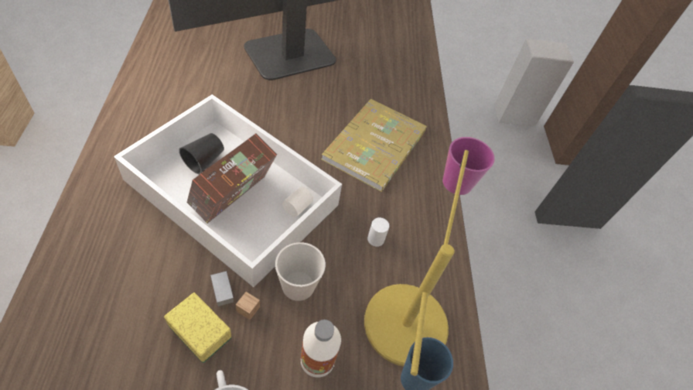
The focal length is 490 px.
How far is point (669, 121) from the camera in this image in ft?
5.222

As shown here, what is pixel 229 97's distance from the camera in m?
1.221

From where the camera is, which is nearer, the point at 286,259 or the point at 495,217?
the point at 286,259

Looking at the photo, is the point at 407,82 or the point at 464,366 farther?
the point at 407,82

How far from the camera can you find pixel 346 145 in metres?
1.143

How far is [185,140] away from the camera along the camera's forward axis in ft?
3.649

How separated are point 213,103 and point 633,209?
6.410ft

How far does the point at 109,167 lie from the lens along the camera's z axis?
41.22 inches

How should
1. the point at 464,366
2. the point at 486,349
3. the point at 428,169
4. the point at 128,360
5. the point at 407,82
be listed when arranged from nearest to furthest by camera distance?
the point at 128,360 < the point at 464,366 < the point at 428,169 < the point at 407,82 < the point at 486,349

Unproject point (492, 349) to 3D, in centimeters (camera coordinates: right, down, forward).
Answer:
(51.6, 54.6, 171.6)

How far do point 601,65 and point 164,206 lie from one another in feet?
6.050

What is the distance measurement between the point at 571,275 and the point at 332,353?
1.502m

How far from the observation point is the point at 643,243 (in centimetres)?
208.7

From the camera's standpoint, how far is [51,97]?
2.181m

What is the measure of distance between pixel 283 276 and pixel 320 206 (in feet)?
0.515

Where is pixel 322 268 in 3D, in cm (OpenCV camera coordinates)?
(-4.2, 13.1, 86.8)

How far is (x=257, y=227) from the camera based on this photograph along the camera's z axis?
99.8 cm
